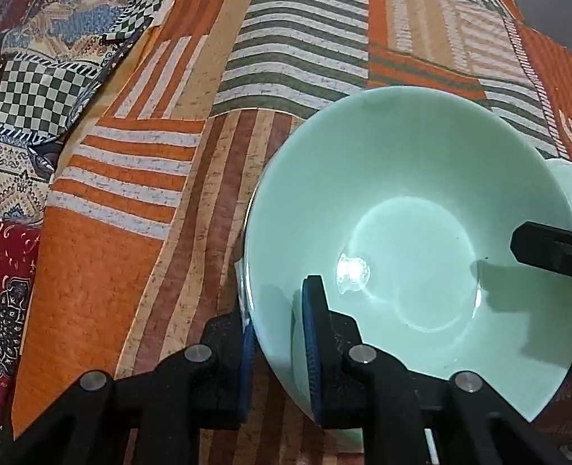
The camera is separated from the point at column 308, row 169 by 0.13 m.
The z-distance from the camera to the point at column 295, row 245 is 0.13 m.
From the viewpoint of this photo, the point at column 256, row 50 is 0.26 m away.
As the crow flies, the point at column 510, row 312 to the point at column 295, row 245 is 0.11 m.
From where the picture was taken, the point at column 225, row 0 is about 0.31 m away.
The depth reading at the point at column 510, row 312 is 0.14 m.
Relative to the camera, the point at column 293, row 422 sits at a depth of 0.16 m.
